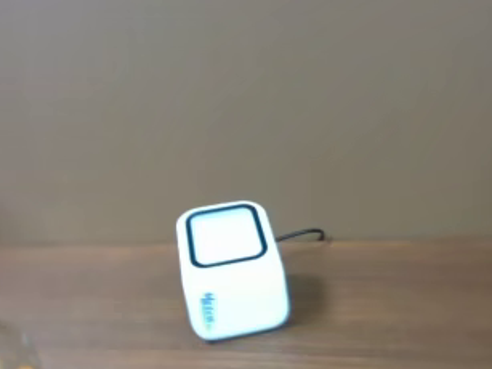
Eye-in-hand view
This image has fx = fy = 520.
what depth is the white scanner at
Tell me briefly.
Roughly 47.6 centimetres.
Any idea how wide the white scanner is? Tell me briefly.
Roughly 9.3 centimetres.
